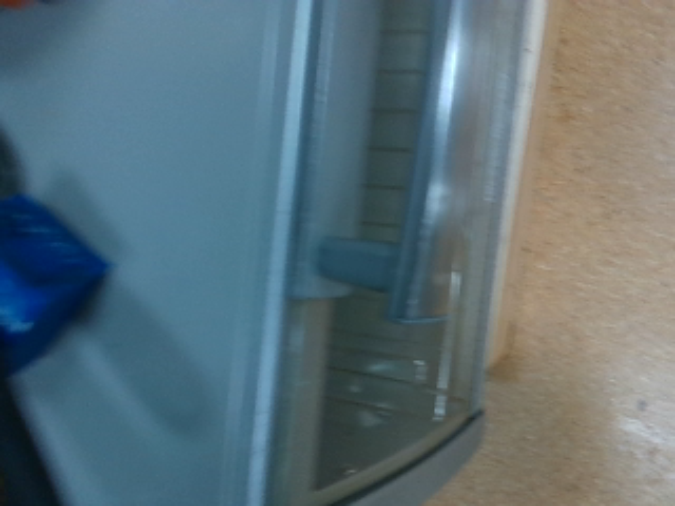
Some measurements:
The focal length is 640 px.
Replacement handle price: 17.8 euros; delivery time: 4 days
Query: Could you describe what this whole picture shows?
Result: A blurry, tilted view shows a pale grey surface beside a glass-fronted appliance with a shiny metal handle. A bright blue, glossy item is at the left edge, and a speckled tan surface fills the right side.
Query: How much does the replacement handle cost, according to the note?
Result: 17.8 euros
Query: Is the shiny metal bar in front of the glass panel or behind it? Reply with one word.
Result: Front
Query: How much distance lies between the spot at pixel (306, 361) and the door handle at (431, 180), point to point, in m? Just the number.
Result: 0.08
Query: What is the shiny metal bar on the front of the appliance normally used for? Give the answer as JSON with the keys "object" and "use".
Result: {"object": "handle", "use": "pulling the door open and closed"}
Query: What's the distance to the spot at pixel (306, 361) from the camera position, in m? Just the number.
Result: 0.21
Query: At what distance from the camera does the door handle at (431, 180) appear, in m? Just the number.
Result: 0.17
